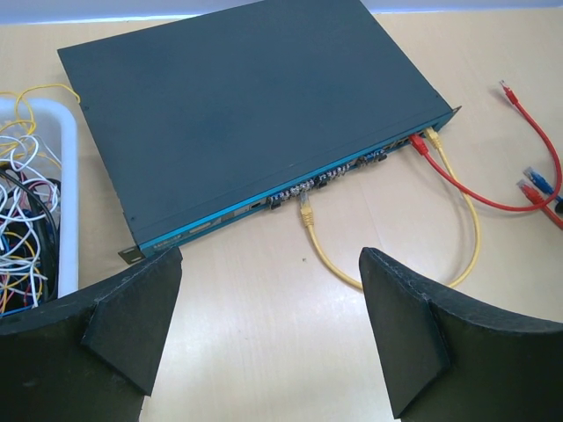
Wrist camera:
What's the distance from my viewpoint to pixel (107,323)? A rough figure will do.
Close to 9 centimetres.
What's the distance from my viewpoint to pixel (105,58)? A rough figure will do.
Close to 42 centimetres.
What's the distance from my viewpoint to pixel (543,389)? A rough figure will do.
Close to 5 centimetres.
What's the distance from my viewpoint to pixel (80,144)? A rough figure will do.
Close to 42 centimetres.
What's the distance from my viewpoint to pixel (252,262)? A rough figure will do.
Close to 39 centimetres.
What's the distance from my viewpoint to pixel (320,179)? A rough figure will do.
Close to 41 centimetres.
